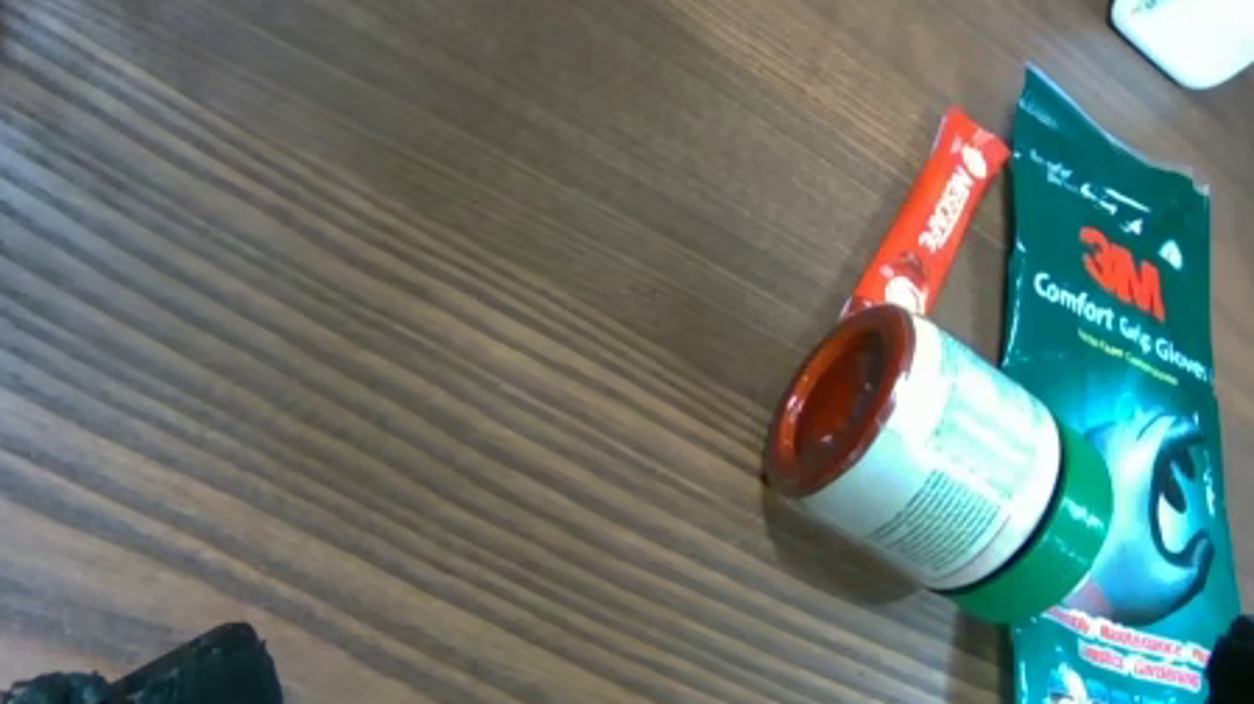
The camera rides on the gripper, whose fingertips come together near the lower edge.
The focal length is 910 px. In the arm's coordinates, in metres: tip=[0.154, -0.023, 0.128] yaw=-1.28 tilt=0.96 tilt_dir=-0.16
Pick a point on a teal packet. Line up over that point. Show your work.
Teal packet: at (1110, 269)
Where the gripper would land: (418, 686)
Offset right in the picture ≈ 0.263 m
Offset up in the picture ≈ 0.173 m
Picture right, in the arm's axes = (cos(yaw), sin(yaw)) = (cos(-1.28), sin(-1.28)) = (0.287, -0.958)
Picture up, in the arm's axes = (-sin(yaw), cos(yaw)) = (0.958, 0.287)
Move = offset right × picture right + offset up × picture up = 0.263 × (0.287, -0.958) + 0.173 × (0.958, 0.287) = (0.241, -0.202) m
New position = tip + move = (0.154, -0.023) + (0.241, -0.202) = (0.395, -0.225) m
Length of the move = √(0.241² + (-0.202)²) = 0.314 m
Lined up before the move (within 0.02 m)? 0.314 ≥ 0.02, so no
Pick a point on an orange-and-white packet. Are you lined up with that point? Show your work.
Orange-and-white packet: at (909, 266)
Where the gripper would land: (418, 686)
Offset right in the picture ≈ 0.151 m
Offset up in the picture ≈ 0.146 m
Picture right, in the arm's axes = (cos(yaw), sin(yaw)) = (cos(-1.28), sin(-1.28)) = (0.287, -0.958)
Picture up, in the arm's axes = (-sin(yaw), cos(yaw)) = (0.958, 0.287)
Move = offset right × picture right + offset up × picture up = 0.151 × (0.287, -0.958) + 0.146 × (0.958, 0.287) = (0.183, -0.103) m
New position = tip + move = (0.154, -0.023) + (0.183, -0.103) = (0.337, -0.126) m
Length of the move = √(0.183² + (-0.103)²) = 0.210 m
Lined up (within 0.02 m)? 0.210 ≥ 0.02, so no
